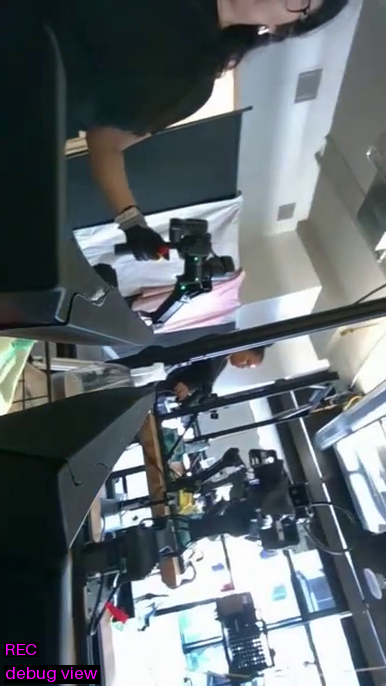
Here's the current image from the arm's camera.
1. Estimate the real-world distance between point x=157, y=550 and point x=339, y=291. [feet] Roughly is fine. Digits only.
12
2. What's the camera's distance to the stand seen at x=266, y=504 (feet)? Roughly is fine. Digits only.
2
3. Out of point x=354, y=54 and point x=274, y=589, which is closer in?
point x=354, y=54
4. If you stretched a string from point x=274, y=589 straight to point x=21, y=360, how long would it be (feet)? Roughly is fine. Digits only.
14
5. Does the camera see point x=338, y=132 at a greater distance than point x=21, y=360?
yes
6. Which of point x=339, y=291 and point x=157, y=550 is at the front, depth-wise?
point x=157, y=550
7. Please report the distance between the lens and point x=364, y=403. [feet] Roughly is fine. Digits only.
10
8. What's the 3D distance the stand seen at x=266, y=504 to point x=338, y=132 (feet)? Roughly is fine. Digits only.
12
